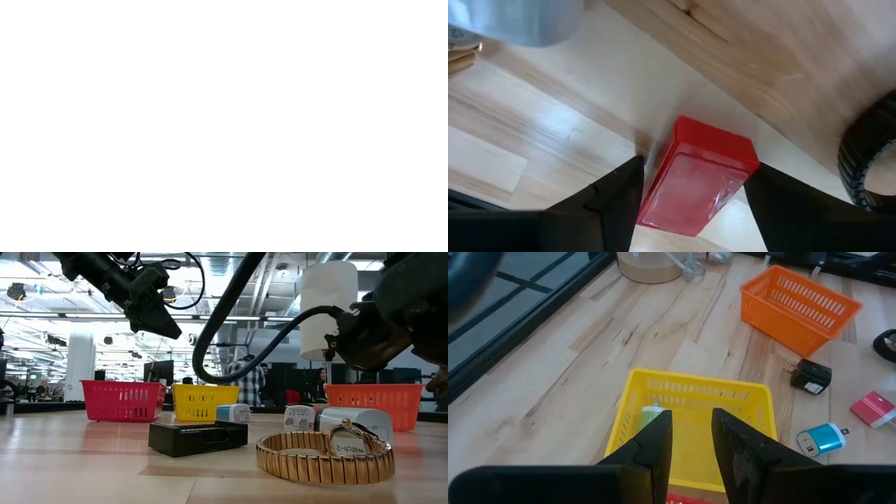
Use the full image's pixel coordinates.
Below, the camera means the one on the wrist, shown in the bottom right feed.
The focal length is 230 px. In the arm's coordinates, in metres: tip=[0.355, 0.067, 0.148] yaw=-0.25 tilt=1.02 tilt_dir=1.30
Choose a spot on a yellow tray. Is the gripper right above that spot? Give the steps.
Yellow tray: at (688, 395)
Where the gripper would land: (683, 478)
Offset right in the picture ~ 0.011 m
Offset up in the picture ~ 0.100 m
Picture right, in the arm's axes = (cos(yaw), sin(yaw)) = (cos(-0.25), sin(-0.25)) = (0.969, -0.247)
Picture up, in the arm's axes = (-sin(yaw), cos(yaw)) = (0.247, 0.969)
Move = offset right * picture right + offset up * picture up = 0.011 * (0.969, -0.247) + 0.100 * (0.247, 0.969) = (0.035, 0.094) m
New position = tip + move = (0.355, 0.067) + (0.035, 0.094) = (0.390, 0.161) m
Length of the move = sqrt(0.035**2 + 0.094**2) = 0.100 m
Lined up (within 0.02 m)? 0.100 >= 0.02, so no
